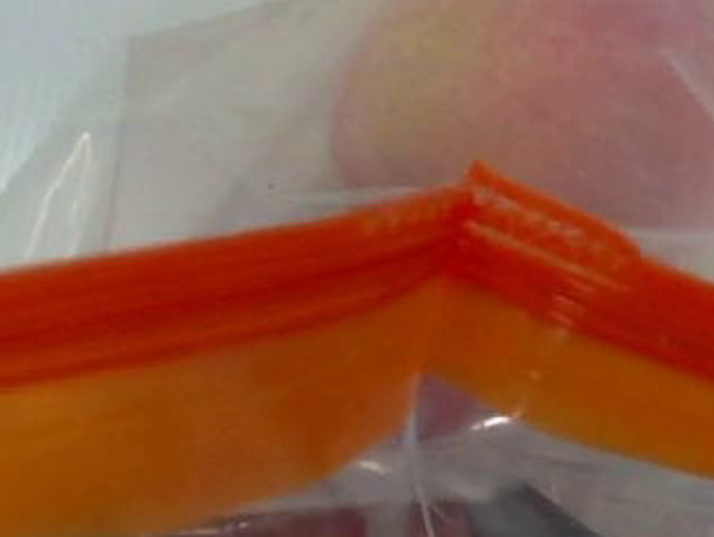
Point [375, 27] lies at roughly 21 cm from the camera.
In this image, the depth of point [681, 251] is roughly 19 cm.
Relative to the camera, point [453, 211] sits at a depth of 20 cm.
